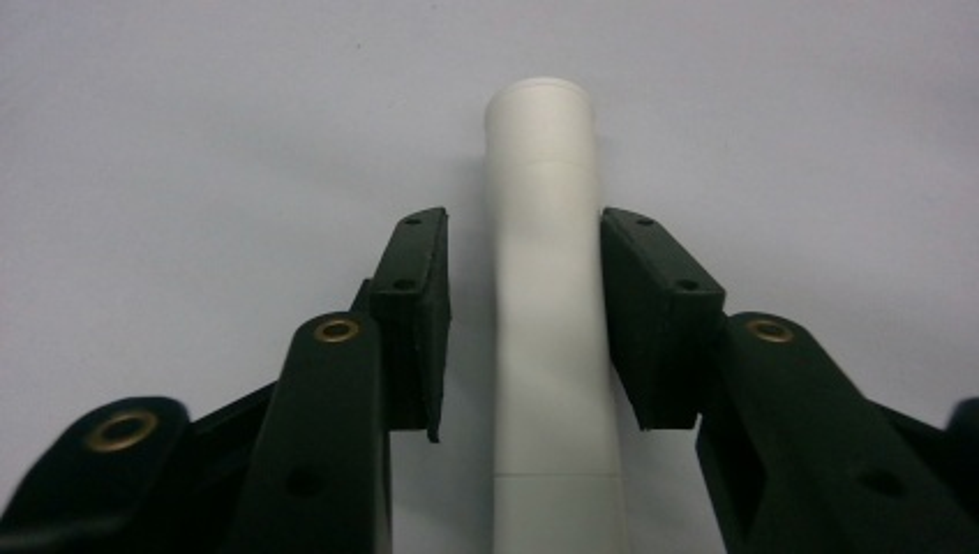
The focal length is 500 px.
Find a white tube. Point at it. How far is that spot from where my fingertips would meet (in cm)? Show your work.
Where the fingertips would meet: at (535, 305), depth ≈ 11.2 cm
White tube: at (550, 347), depth ≈ 8.0 cm
Forward = object depth - fingertip depth = 8.0 - 11.2 = -3.2 cm
Right of the fingertips ≈ -0.1 cm
Down from the fingertips ≈ 0.5 cm
Total distance = √(forward² + right² + down²) = √((-3.2)² + (-0.1)² + 0.5²) = 3.2 cm
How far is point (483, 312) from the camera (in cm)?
10.8
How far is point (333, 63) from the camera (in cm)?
13.9
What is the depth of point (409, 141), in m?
0.127
